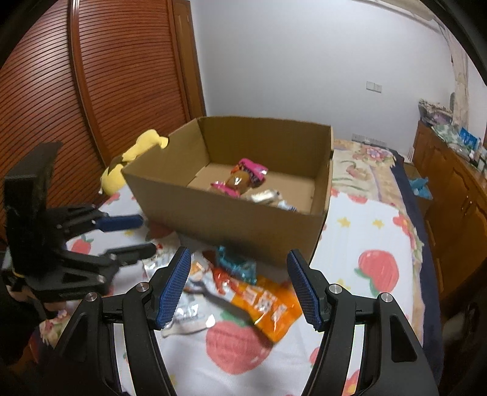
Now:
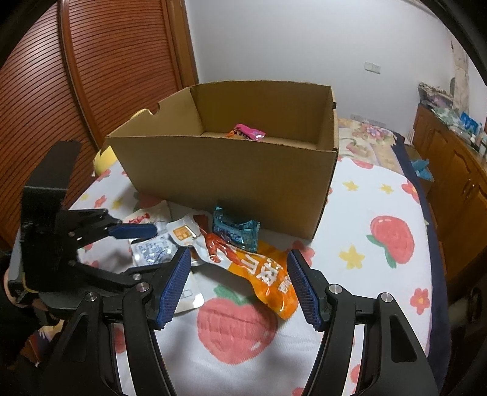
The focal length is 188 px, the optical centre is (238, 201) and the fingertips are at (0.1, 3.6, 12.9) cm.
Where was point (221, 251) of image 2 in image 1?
[226, 284]
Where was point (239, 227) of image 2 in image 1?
[240, 266]
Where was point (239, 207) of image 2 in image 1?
[242, 246]
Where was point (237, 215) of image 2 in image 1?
[239, 255]
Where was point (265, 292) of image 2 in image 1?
[260, 320]
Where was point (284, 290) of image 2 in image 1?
[276, 318]
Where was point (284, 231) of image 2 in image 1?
[281, 266]
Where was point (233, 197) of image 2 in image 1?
[237, 238]
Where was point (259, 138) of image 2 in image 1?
[263, 174]
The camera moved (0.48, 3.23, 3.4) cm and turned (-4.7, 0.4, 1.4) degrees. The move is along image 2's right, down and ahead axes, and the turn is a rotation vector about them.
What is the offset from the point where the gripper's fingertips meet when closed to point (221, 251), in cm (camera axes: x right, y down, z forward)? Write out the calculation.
In image 1: (226, 284)
Lens distortion: too large to triangulate
Depth by eye: about 19.1 cm
Right of the camera = (x - centre x) * depth / focal length = (221 - 238) * 19.1 / 188 = -1.7 cm
Down from the camera = (y - centre y) * depth / focal length = (251 - 201) * 19.1 / 188 = 5.1 cm
Offset = (right, down, depth) - fingertips = (-1.7, 5.1, 19.1) - (0.1, 3.6, 12.9) = (-1.8, 1.5, 6.2) cm
Would the fingertips close on that exact spot? no
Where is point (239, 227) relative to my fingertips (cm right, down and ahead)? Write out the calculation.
In image 1: (240, 266)
Lens distortion: too large to triangulate
Depth by eye: about 19.2 cm
Right of the camera = (x - centre x) * depth / focal length = (239 - 238) * 19.2 / 188 = 0.1 cm
Down from the camera = (y - centre y) * depth / focal length = (227 - 201) * 19.2 / 188 = 2.7 cm
Offset = (right, down, depth) - fingertips = (0.1, 2.7, 19.2) - (0.1, 3.6, 12.9) = (0.0, -0.9, 6.3) cm
Would the fingertips close on that exact spot? no
